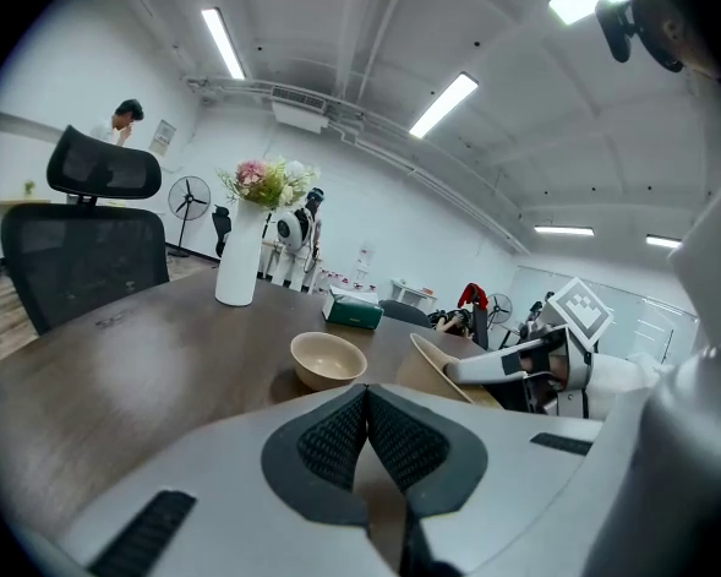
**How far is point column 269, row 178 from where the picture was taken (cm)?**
Approximately 30.3 centimetres

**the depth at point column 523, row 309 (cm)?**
Approximately 355.7 centimetres

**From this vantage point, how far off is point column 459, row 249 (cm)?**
Approximately 369.1 centimetres

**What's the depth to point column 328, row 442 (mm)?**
Approximately 67 millimetres

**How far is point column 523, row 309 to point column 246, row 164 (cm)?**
Approximately 529.6 centimetres

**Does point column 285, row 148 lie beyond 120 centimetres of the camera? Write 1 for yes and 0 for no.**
1

